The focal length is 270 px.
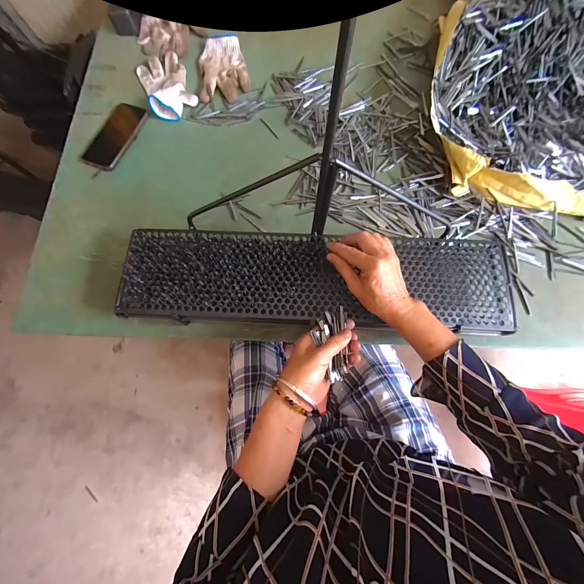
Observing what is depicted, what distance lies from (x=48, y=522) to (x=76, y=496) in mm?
103

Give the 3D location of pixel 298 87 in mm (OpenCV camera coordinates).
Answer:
(14, -467, 614)

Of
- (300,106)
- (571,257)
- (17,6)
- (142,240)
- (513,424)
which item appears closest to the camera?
(513,424)

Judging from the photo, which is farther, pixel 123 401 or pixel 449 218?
pixel 123 401

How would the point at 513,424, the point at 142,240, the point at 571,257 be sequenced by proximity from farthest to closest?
the point at 571,257 → the point at 142,240 → the point at 513,424

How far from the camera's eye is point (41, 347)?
1.11 m

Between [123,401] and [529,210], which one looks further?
[123,401]

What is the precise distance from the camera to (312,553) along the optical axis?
217mm

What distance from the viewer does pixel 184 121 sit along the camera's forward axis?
1.956 feet

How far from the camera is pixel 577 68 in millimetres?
549

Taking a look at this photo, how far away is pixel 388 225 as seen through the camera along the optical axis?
517mm

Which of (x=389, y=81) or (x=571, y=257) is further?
(x=389, y=81)

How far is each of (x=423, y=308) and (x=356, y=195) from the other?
28.8cm

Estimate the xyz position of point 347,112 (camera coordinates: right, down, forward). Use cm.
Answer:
(12.1, -38.9, 58.4)

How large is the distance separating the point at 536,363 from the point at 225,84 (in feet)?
4.66

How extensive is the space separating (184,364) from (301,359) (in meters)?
0.87

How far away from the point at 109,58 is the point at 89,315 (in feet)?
2.07

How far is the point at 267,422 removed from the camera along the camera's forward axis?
30.9 cm

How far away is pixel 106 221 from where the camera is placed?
1.745 feet

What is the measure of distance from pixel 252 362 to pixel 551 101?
803mm

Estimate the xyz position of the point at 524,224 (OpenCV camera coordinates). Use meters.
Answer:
(0.439, -0.128, 0.507)

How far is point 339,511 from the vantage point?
0.27 meters

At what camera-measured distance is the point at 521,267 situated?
48.8cm
